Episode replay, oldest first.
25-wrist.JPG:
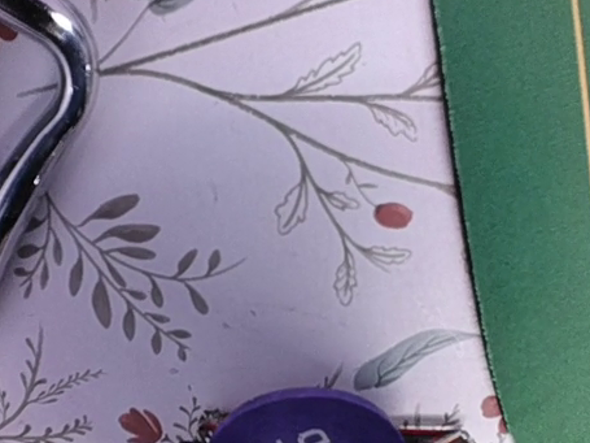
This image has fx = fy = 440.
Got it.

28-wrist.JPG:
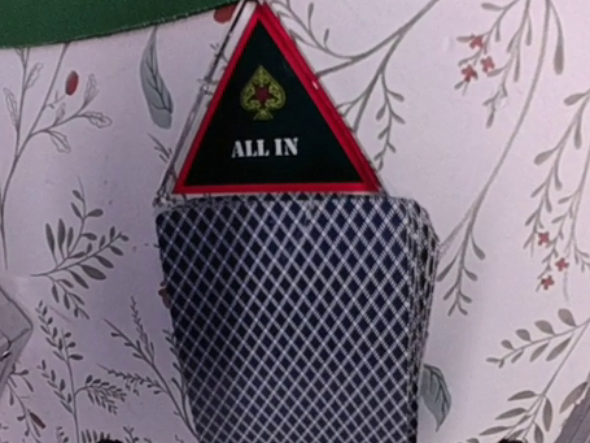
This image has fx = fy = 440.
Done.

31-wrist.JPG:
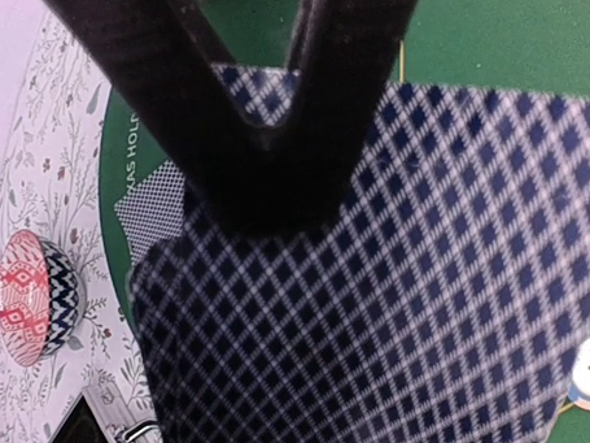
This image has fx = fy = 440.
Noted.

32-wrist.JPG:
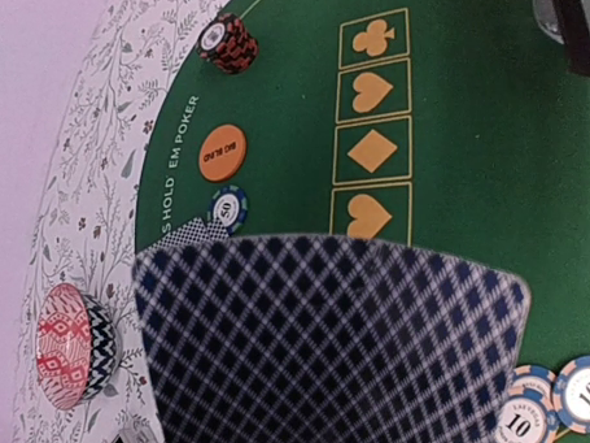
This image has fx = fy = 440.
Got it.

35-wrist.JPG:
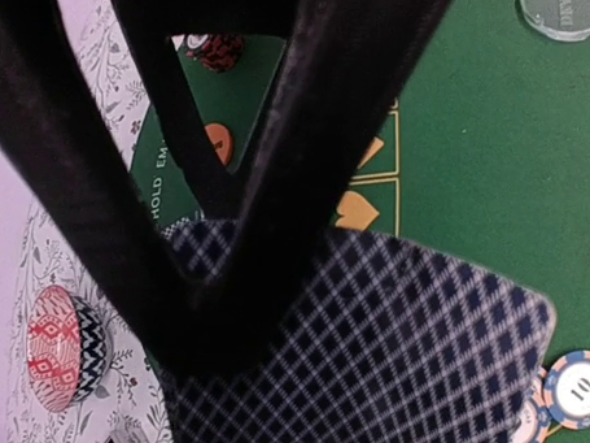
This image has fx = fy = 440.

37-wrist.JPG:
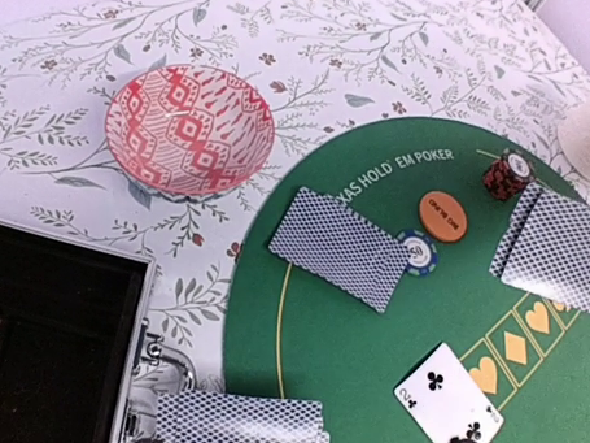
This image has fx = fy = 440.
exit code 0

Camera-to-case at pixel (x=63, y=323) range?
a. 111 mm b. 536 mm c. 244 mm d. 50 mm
c

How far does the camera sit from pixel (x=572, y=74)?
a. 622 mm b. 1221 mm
a

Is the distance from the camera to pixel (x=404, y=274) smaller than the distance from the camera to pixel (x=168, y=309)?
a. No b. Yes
a

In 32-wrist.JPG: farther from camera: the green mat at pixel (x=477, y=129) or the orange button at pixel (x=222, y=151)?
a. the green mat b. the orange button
b

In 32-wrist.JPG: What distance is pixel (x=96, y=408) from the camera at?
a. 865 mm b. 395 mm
b

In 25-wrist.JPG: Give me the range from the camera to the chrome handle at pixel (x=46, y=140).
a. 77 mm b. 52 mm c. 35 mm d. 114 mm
a

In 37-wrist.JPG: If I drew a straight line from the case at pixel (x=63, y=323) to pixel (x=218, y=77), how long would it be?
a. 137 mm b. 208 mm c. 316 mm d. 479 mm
b

